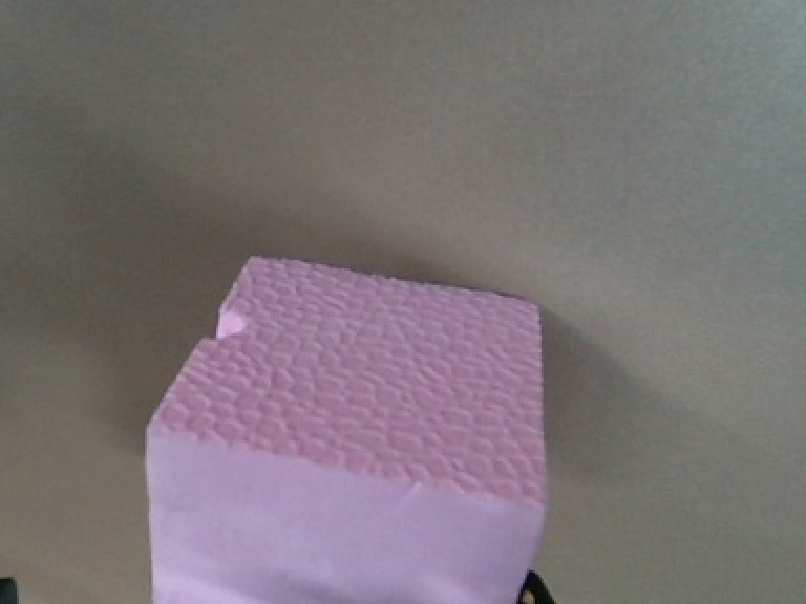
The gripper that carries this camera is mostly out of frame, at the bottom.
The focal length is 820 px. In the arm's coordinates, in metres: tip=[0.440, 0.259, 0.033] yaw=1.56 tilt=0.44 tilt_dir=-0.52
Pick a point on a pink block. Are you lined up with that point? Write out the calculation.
Pink block: at (351, 493)
Spot straight below the gripper: (260, 583)
Error right in the picture ≈ 0.021 m
Error up in the picture ≈ 0.051 m
Picture right, in the arm's axes = (cos(yaw), sin(yaw)) = (cos(1.56), sin(1.56)) = (0.011, 1.000)
Picture up, in the arm's axes = (-sin(yaw), cos(yaw)) = (-1.000, 0.011)
Move = error right × picture right + error up × picture up = 0.021 × (0.011, 1.000) + 0.051 × (-1.000, 0.011) = (-0.051, 0.022) m
New position = tip + move = (0.440, 0.259) + (-0.051, 0.022) = (0.389, 0.281) m
Distance to move = √((-0.051)² + 0.022²) = 0.056 m
Lined up (within 0.02 m)? 0.056 ≥ 0.02, so no
